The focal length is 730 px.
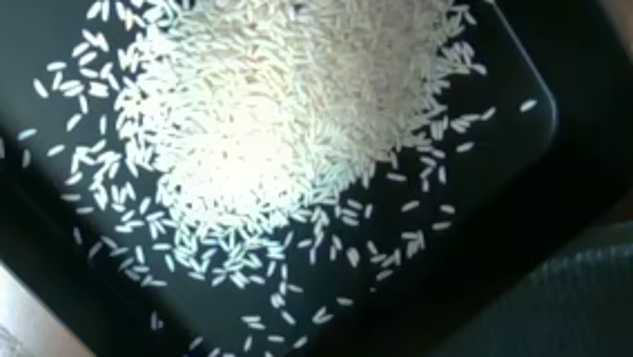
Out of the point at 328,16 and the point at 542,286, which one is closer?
the point at 328,16

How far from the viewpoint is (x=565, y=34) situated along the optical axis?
265mm

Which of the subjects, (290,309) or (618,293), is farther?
(618,293)

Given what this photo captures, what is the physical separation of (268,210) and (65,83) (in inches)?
3.29

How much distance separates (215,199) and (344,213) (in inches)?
1.91

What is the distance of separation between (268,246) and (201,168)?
0.039 metres

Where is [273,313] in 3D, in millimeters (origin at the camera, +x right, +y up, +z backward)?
(-17, -51, -273)

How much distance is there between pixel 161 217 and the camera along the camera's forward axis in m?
0.253

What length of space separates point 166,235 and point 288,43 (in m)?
0.079

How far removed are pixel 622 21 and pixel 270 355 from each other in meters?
0.180

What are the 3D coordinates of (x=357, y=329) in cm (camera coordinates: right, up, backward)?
(1.5, -5.8, -27.9)

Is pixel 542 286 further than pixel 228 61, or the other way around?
pixel 542 286

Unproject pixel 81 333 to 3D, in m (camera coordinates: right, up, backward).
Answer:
(-0.082, -0.054, -0.241)

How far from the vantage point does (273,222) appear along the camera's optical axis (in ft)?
0.868

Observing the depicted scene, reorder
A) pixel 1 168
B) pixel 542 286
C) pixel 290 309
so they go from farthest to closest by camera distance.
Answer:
pixel 542 286 > pixel 290 309 > pixel 1 168

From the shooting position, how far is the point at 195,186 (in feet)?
0.832

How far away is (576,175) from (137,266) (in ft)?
0.542

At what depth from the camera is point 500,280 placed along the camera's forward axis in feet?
0.914

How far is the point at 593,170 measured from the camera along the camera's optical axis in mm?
281

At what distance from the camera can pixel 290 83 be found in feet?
0.838

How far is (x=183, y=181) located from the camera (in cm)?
25.2

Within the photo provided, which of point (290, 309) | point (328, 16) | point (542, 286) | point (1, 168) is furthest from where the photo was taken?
point (542, 286)

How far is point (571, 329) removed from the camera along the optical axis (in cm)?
30.8
